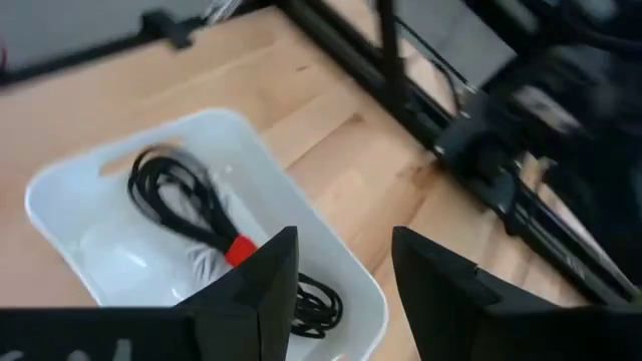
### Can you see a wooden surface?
Yes, there is one.

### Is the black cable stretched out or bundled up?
The black cable is bundled up.

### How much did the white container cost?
I can't tell the price of the white container from a photo.

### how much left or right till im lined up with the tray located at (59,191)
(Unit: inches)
8.1 inches left

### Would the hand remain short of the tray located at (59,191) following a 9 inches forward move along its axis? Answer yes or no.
no

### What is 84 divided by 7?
It's 12.

